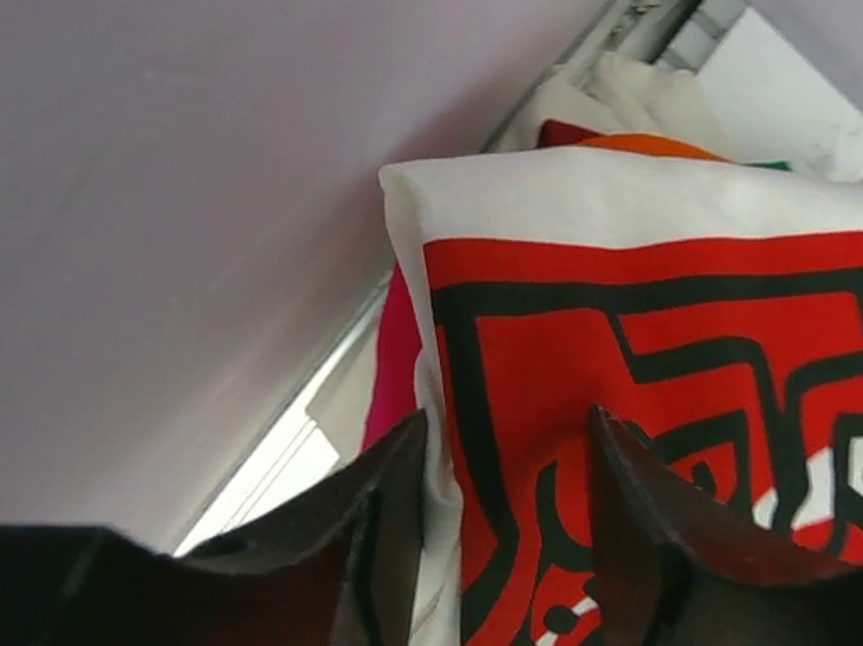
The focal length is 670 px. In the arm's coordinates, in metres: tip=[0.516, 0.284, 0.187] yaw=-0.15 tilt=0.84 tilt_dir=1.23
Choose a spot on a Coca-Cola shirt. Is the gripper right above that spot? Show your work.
Coca-Cola shirt: at (714, 354)
Where the gripper would land: (496, 388)
Offset right in the picture ≈ 0.061 m
Offset up in the picture ≈ 0.004 m
Picture right, in the arm's axes = (cos(yaw), sin(yaw)) = (cos(-0.15), sin(-0.15)) = (0.989, -0.149)
Picture up, in the arm's axes = (-sin(yaw), cos(yaw)) = (0.149, 0.989)
Move = offset right × picture right + offset up × picture up = 0.061 × (0.989, -0.149) + 0.004 × (0.149, 0.989) = (0.061, -0.005) m
Goal = tip + move = (0.516, 0.284) + (0.061, -0.005) = (0.577, 0.279) m
Length of the move = √(0.061² + (-0.005)²) = 0.061 m
Lined up (within 0.02 m)? 0.061 ≥ 0.02, so no
